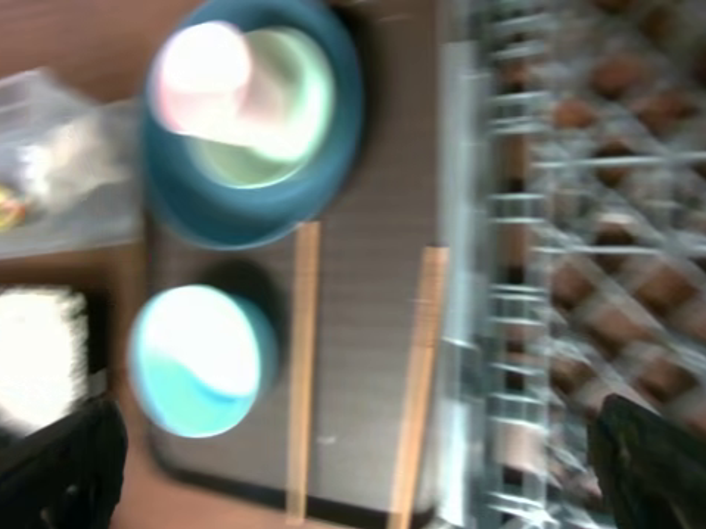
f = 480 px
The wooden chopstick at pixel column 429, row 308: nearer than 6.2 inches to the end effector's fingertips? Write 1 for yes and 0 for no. 0
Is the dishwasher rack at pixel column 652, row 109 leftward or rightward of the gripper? Right.
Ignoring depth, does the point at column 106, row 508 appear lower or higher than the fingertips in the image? Lower.
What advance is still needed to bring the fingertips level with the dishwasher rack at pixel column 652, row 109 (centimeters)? 23.1 centimeters.
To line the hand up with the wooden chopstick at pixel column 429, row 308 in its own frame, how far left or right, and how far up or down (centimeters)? Right 5.7 centimeters / down 10.6 centimeters.
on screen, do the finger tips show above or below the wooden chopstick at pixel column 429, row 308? Below.
